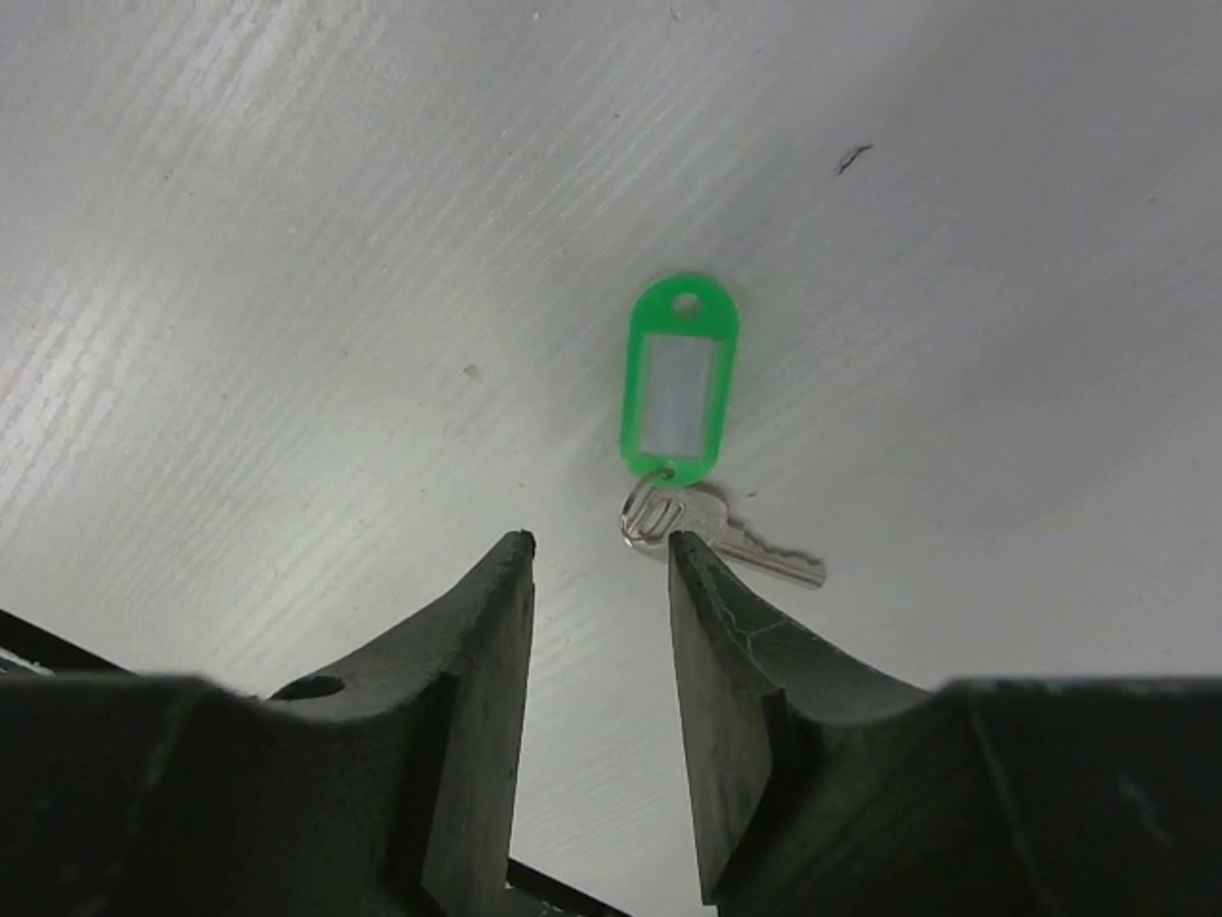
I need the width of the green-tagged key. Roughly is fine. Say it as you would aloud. Two centimetres.
